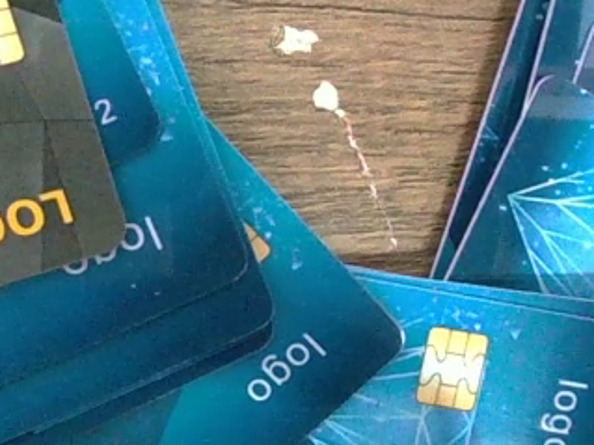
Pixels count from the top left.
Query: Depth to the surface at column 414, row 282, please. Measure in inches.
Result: 4 in
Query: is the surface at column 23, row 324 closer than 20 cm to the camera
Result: yes
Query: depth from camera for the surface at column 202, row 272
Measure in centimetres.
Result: 9 cm
